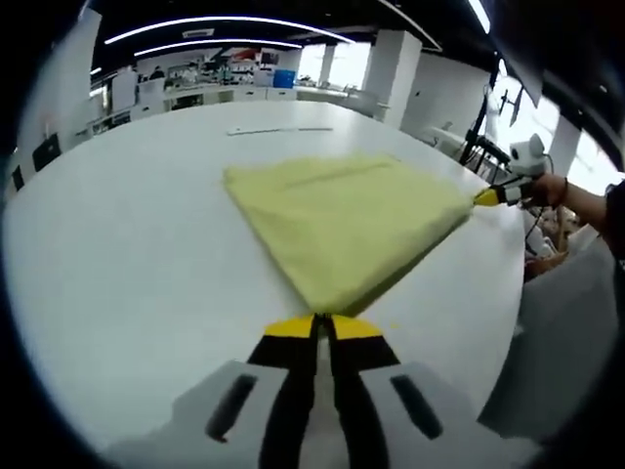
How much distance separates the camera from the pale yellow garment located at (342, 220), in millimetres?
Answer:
204 mm
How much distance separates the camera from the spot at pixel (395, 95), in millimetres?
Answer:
3382 mm
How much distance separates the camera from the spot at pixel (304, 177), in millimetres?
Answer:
273 mm
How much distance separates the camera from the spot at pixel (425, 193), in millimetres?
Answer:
295 mm
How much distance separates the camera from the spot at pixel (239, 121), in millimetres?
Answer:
501 mm
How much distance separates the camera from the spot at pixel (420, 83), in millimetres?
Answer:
3482 mm
